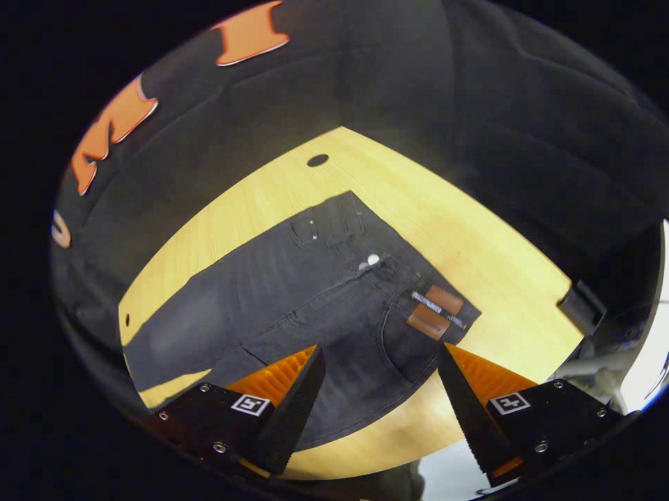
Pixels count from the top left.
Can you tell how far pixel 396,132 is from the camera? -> Approx. 0.600 metres
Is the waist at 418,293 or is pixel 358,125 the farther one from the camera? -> Pixel 358,125
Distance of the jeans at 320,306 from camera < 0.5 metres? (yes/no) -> Yes
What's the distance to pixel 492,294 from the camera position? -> Approx. 0.229 metres
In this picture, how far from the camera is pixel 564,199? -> Approx. 0.386 metres
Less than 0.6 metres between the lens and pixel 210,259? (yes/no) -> Yes
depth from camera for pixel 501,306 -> Approx. 0.216 metres
